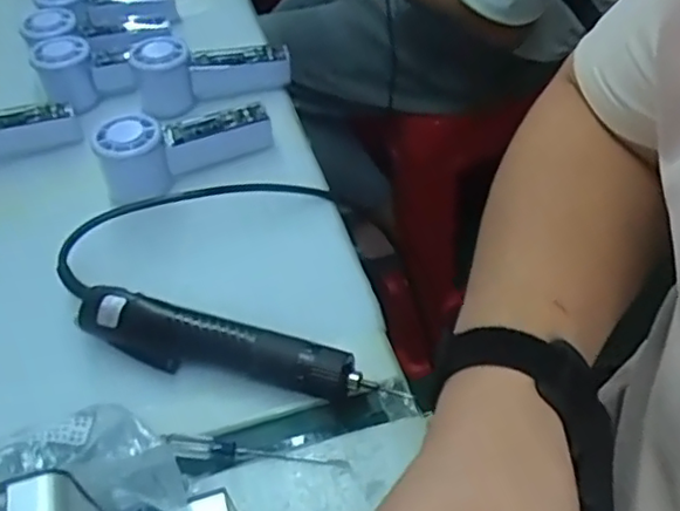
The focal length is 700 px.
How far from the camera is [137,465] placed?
0.352 m

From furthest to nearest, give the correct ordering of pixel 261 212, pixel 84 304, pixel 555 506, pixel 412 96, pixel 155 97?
pixel 412 96 → pixel 155 97 → pixel 261 212 → pixel 84 304 → pixel 555 506

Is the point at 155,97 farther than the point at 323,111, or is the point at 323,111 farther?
the point at 323,111

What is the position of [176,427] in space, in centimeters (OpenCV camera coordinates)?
(-10.6, 11.1, 45.3)

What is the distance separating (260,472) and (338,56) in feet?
2.211

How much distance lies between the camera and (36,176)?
2.202 ft

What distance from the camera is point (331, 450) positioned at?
0.435 metres

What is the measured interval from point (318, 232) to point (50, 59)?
1.095 ft

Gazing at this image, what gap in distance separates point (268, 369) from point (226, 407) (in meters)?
0.042

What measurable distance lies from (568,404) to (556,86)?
20.2 centimetres

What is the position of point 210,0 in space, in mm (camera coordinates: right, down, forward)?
(-163, -319, 878)

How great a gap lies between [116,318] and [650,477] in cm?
34.8

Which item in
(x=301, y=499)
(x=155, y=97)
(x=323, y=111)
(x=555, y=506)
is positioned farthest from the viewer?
(x=323, y=111)

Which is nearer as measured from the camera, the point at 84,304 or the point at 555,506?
the point at 555,506

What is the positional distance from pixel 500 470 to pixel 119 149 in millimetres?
435

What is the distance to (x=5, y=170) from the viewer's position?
66.1 centimetres

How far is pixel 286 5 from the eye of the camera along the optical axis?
111.3 cm

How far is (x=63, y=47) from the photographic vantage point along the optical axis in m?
0.704

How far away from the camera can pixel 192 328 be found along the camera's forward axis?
468 millimetres

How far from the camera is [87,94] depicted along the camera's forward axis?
710mm

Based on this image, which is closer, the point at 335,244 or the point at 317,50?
the point at 335,244

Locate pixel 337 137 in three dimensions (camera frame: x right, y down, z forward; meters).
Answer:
(-0.004, -0.182, 1.081)

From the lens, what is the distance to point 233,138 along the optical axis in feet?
2.063
